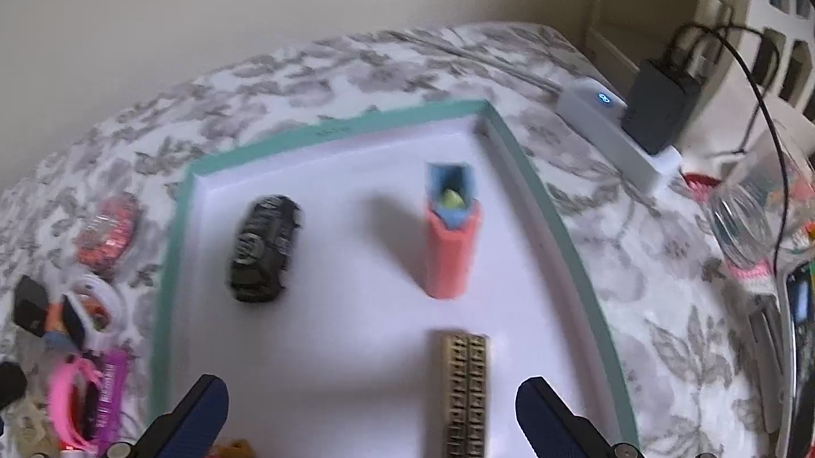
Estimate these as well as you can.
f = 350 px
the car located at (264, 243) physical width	3 cm
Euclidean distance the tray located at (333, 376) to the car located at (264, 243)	8 cm
